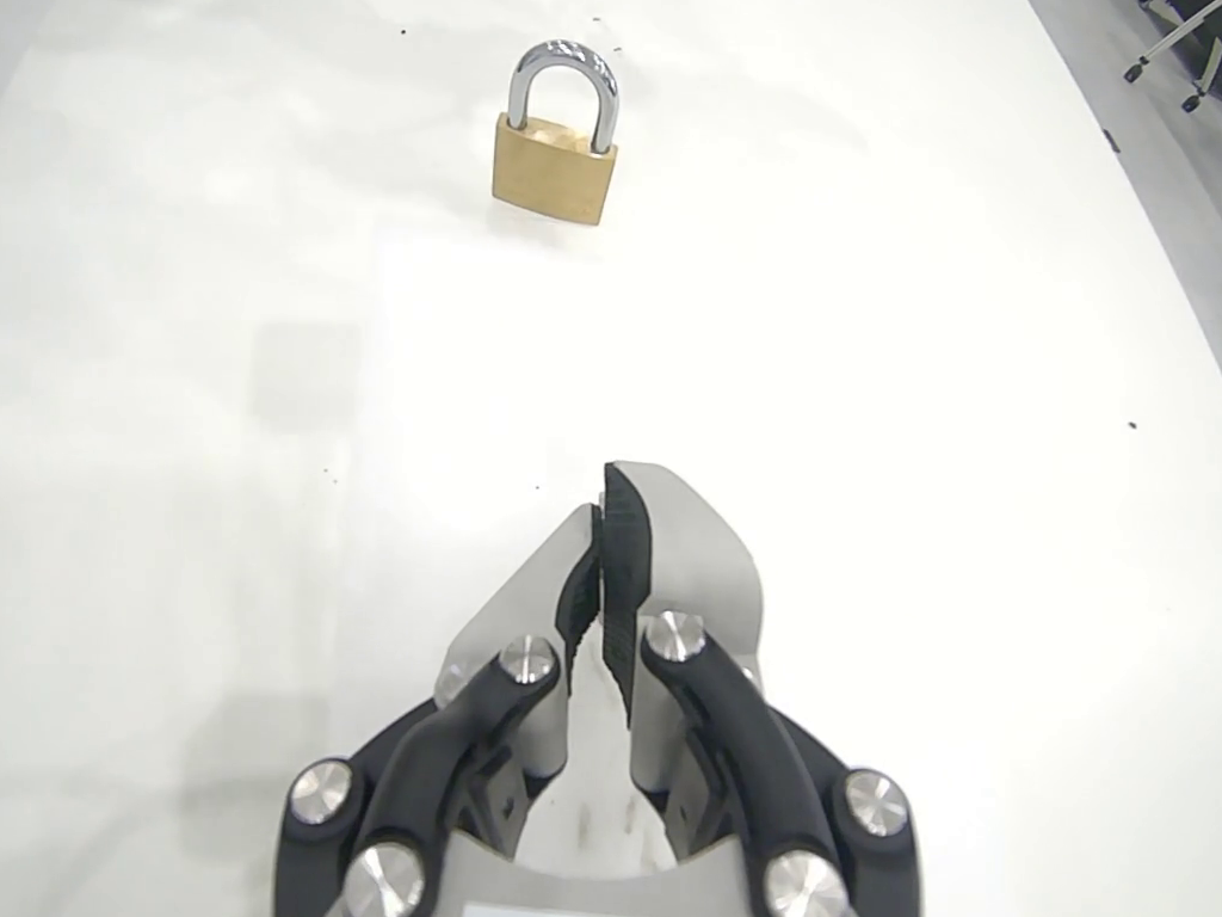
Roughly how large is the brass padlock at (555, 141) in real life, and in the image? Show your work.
Physical span ≈ 5.9 cm
Opposite edges: (538, 212), (580, 45)
Span in pixels = √((580 − 538)² + (212 − 45)²) = 172 px
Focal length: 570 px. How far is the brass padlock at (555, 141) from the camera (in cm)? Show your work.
Depth = focal length × physical span / span in pixels = 570 × 5.9 / 172 = 19.6 cm
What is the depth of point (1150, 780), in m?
0.193
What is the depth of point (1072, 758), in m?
0.190
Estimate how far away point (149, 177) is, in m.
0.204
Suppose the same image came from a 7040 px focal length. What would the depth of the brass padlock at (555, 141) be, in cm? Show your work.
Depth = focal length × physical span / span in pixels = 7040 × 5.9 / 172 = 241.5 cm
